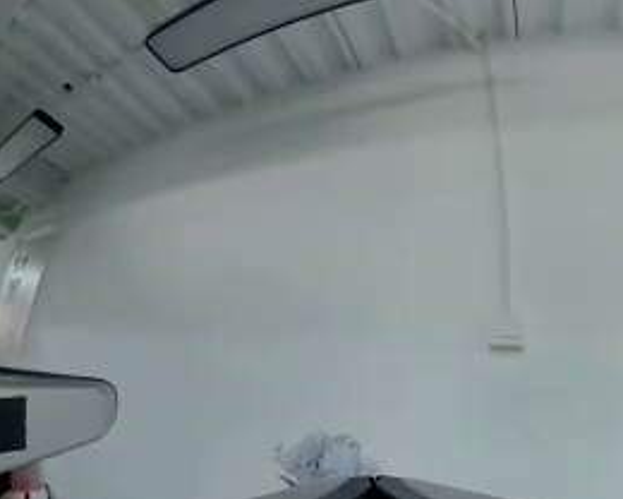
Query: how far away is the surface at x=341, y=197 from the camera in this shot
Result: 1.33 m.
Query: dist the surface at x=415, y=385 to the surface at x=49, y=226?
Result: 3.26 m.
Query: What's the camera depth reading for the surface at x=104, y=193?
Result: 2.47 m.
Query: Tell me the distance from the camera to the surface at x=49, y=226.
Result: 2.87 m.
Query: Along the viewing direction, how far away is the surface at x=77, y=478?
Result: 1.44 m.
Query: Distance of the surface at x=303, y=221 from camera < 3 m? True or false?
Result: True.
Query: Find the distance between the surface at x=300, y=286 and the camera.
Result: 1.24 m.
